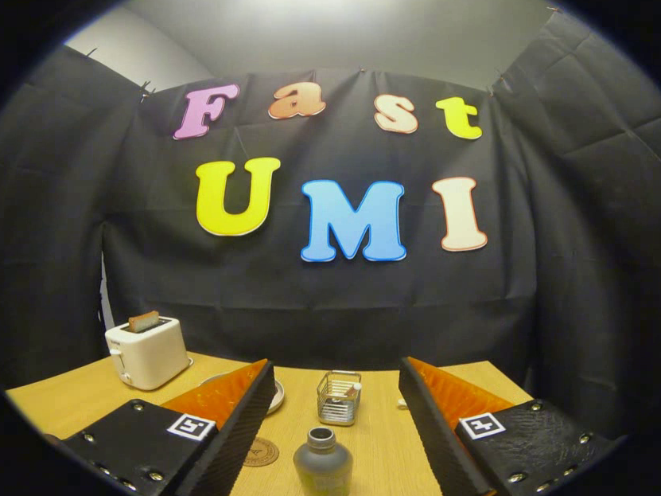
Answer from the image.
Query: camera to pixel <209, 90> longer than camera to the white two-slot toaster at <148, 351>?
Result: Yes.
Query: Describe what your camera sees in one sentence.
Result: Two gripper fingers with orange inner surfaces reach over a wooden table holding a toaster with bread, a grey bottle, a small wire basket and a coaster, in front of a black curtain with colorful letters reading 'Fast UMI'.
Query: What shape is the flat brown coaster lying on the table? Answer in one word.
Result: Round
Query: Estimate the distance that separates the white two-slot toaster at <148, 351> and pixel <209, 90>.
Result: 124.2 cm.
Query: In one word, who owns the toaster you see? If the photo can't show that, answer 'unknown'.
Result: Unknown
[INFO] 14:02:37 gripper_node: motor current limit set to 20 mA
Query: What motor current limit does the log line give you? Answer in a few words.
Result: 20 mA
